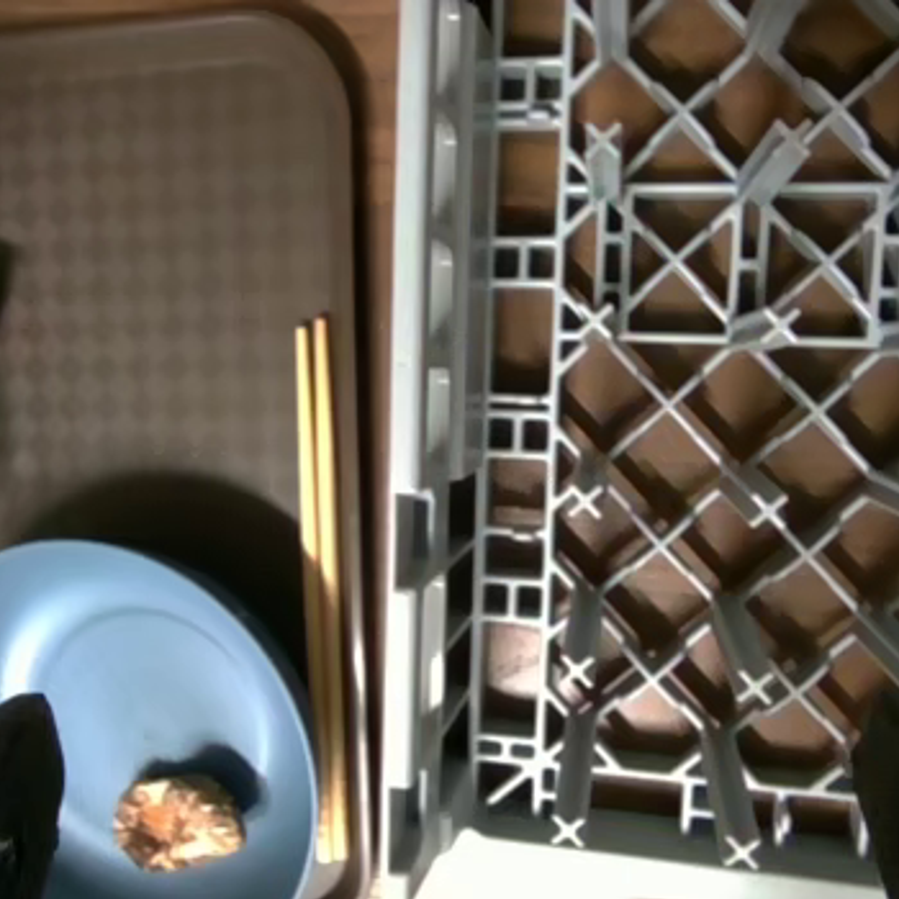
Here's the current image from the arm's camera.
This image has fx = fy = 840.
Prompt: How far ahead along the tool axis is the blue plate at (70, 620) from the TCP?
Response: Around 25 cm.

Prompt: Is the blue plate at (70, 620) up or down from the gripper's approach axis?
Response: Down.

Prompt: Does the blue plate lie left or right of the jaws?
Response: Left.

